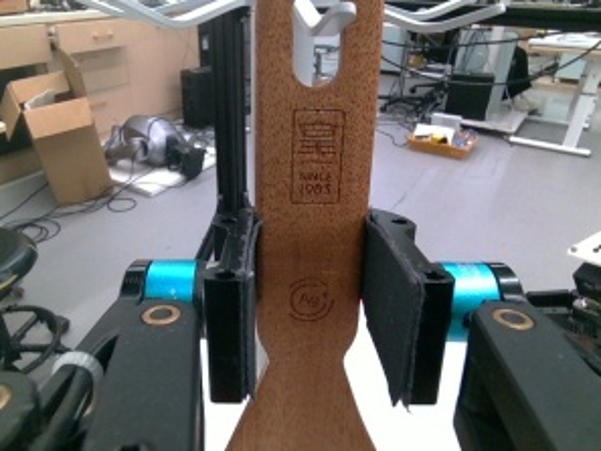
Input: Give me the range from the camera to the spot at (x=458, y=257).
Output: 6.2 feet
Input: If I'm looking through this camera, how far away is the spot at (x=436, y=112)?
Output: 11.9 feet
Input: Say whether the spot at (x=266, y=276) is located less than 0.4 feet from the camera that shot this.
Output: yes
Input: Camera distance of the spot at (x=65, y=249)?
Output: 6.0 feet
Input: Please report the distance between the lens and the spot at (x=164, y=290).
Output: 0.3 feet
